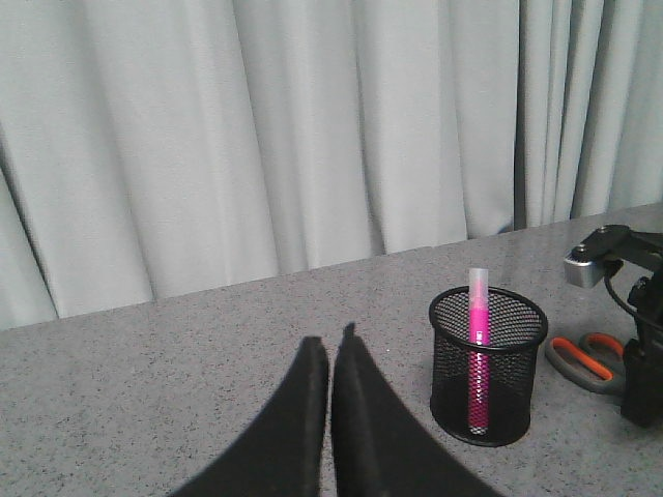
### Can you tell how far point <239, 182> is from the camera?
595 millimetres.

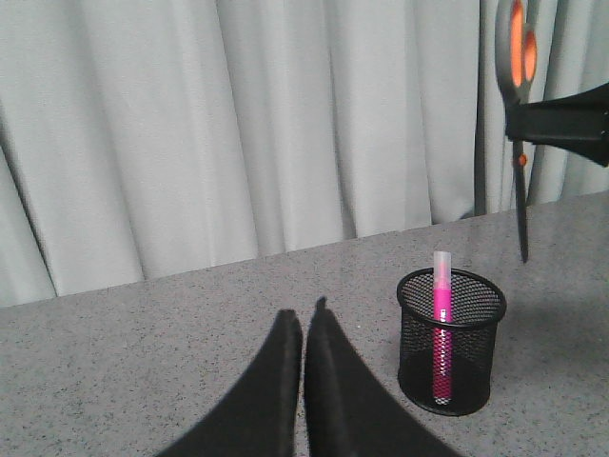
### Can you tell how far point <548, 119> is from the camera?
324 millimetres.

